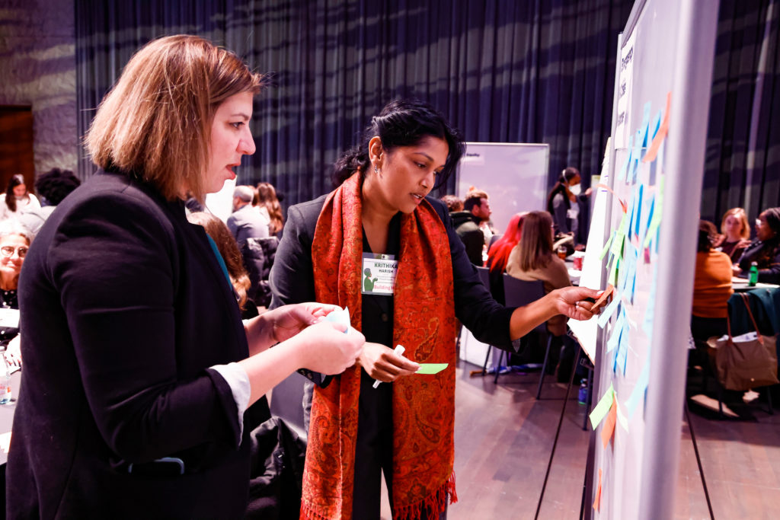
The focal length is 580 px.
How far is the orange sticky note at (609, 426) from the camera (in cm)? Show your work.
Edges: (613, 397), (605, 447)
Physical size ≈ 9.2 cm
Size in the image = sqrt((613 - 605)^2 + (447 - 397)^2) = 51 px
Depth = focal length * physical size / size in the image = 580 * 9.2 / 51 = 104.6 cm
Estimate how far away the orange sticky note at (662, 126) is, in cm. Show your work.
Edges: (670, 92), (644, 163)
Physical size ≈ 9.3 cm
Size in the image = sqrt((670 - 644)^2 + (163 - 92)^2) = 76 px
Depth = focal length * physical size / size in the image = 580 * 9.3 / 76 = 71.0 cm
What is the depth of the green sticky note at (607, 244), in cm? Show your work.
Edges: (614, 232), (600, 259)
Physical size ≈ 7.0 cm
Size in the image = sqrt((614 - 600)^2 + (259 - 232)^2) = 30 px
Depth = focal length * physical size / size in the image = 580 * 7.0 / 30 = 135.3 cm
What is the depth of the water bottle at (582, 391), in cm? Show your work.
Edges: (584, 378), (582, 405)
Physical size ≈ 18.6 cm
Size in the image = sqrt((584 - 582)^2 + (405 - 378)^2) = 27 px
Depth = focal length * physical size / size in the image = 580 * 18.6 / 27 = 399.6 cm
